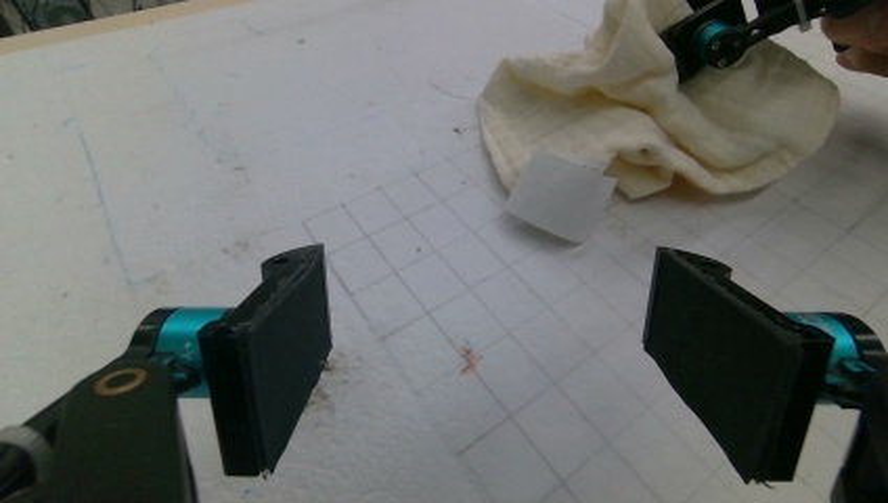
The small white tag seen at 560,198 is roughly 1.5 in across.
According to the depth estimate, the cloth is 8.9 in from the camera.
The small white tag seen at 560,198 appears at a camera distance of 7.6 in.
